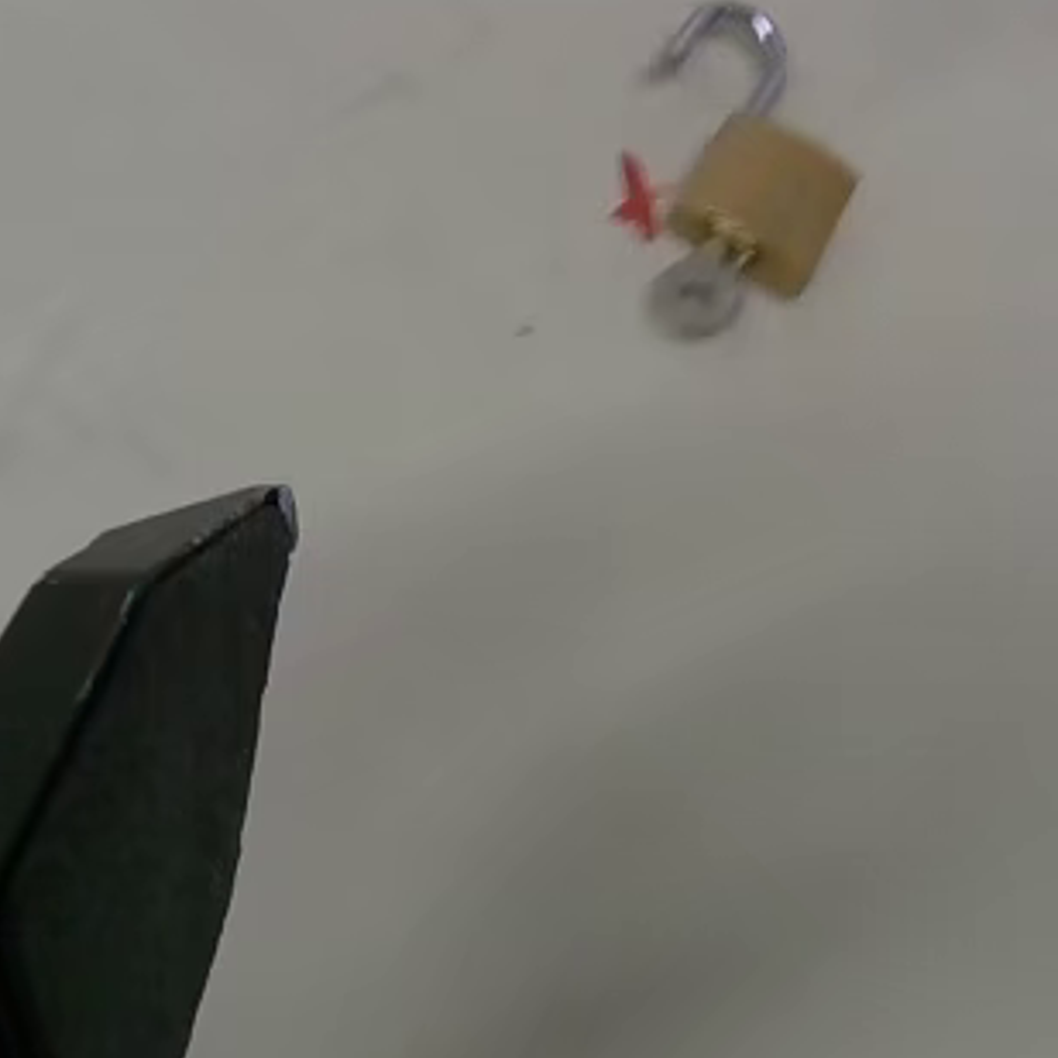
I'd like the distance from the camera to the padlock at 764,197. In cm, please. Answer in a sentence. The distance between the lens and the padlock at 764,197 is 20.9 cm.
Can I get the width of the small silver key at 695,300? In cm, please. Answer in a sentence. The breadth of the small silver key at 695,300 is about 1.4 cm.
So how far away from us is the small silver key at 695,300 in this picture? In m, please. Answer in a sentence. From where the picture was taken, the small silver key at 695,300 is about 0.201 m away.
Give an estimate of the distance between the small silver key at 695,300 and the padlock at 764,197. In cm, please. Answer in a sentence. The distance from the small silver key at 695,300 to the padlock at 764,197 is 2.1 cm.
